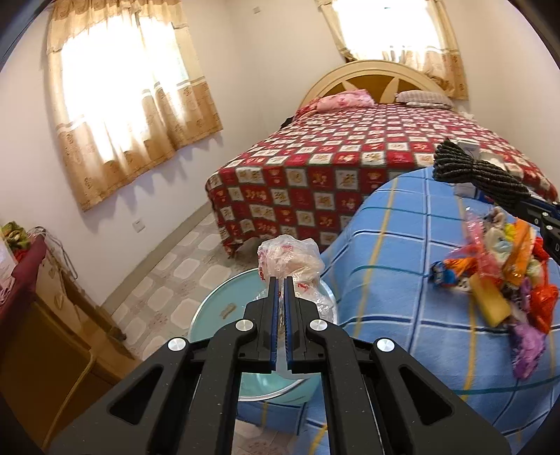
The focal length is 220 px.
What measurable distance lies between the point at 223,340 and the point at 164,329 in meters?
1.258

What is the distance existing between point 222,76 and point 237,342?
271.0cm

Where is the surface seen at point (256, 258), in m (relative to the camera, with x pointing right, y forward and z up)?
(-0.152, 1.340, -0.176)

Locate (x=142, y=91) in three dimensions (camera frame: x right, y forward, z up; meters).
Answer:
(-1.062, 1.154, 1.068)

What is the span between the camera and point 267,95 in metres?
2.543

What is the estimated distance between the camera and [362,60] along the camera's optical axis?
176.9 cm

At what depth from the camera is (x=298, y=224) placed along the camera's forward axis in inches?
39.04

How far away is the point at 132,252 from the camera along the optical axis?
138.7 cm

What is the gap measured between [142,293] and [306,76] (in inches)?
113.42

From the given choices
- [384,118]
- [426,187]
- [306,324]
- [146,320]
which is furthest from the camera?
[384,118]

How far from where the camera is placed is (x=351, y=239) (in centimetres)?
37.4

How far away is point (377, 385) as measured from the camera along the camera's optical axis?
5.4 centimetres

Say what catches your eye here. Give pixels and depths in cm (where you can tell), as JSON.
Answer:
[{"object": "crumpled clear plastic bag", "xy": [290, 260]}, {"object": "light blue bin", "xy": [223, 315], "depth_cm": 36.2}, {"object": "round worktop", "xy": [392, 266], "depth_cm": 27.5}]

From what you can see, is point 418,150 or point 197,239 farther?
point 197,239

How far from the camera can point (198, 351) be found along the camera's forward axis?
69 mm

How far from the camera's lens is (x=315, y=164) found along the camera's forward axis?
0.764 m

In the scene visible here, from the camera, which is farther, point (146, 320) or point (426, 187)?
point (146, 320)

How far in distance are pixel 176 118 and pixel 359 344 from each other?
6.214 ft
